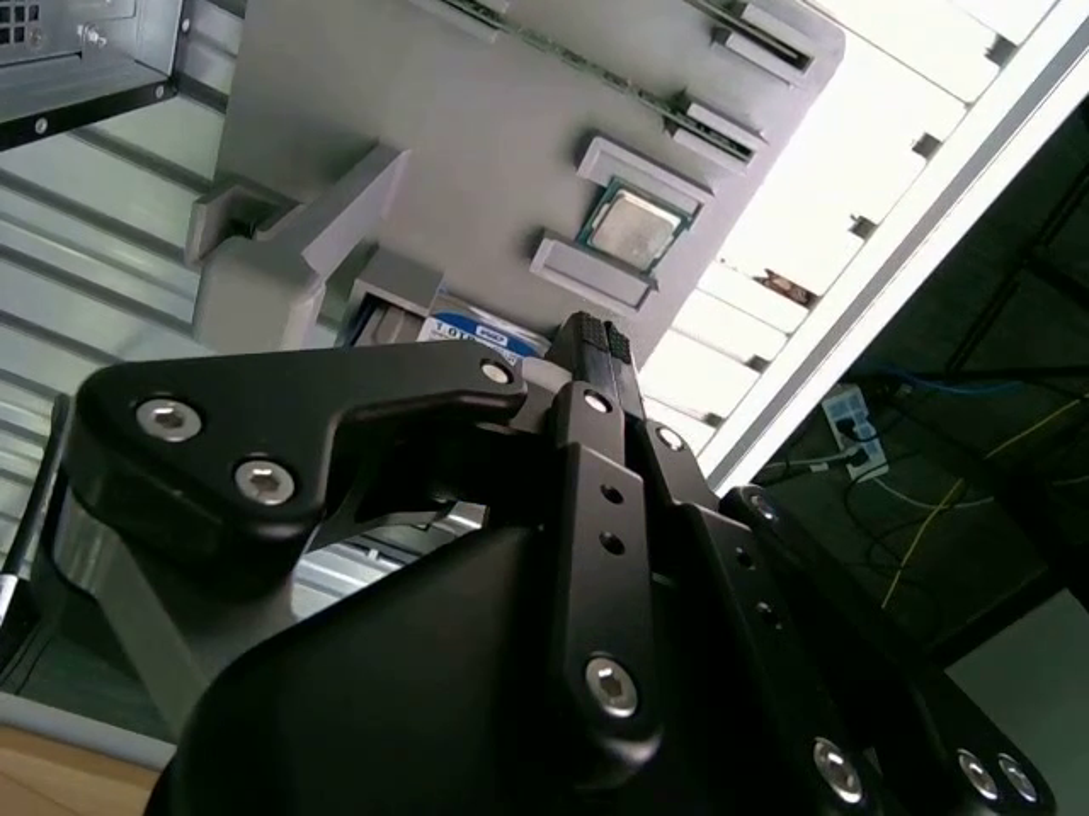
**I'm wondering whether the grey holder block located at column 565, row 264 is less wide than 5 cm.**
yep

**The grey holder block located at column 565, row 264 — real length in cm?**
Taking its longest dimension, the grey holder block located at column 565, row 264 measures about 5.5 cm.

